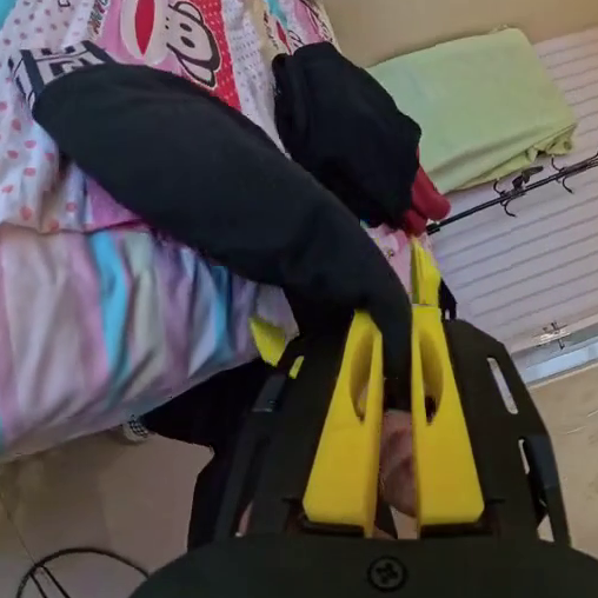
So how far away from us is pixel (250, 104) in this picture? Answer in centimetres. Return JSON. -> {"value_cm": 54.6}
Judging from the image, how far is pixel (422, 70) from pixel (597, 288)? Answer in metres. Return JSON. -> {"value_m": 2.049}
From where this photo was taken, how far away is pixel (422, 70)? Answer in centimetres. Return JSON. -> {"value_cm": 190.9}
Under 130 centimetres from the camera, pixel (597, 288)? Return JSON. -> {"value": false}
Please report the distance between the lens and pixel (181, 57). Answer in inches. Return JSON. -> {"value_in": 16.9}
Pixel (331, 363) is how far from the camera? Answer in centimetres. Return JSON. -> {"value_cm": 9.6}
